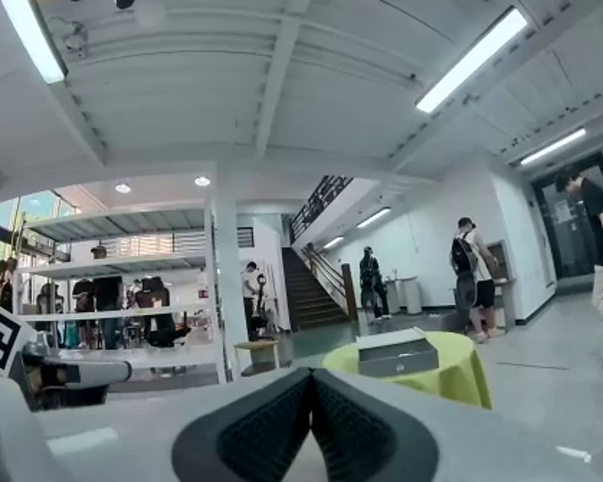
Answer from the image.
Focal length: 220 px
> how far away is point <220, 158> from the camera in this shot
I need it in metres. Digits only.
2.53
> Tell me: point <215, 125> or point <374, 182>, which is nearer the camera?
point <215, 125>
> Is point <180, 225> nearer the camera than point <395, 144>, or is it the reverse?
point <180, 225>
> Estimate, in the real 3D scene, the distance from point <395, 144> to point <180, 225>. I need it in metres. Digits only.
3.02
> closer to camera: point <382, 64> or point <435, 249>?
point <382, 64>
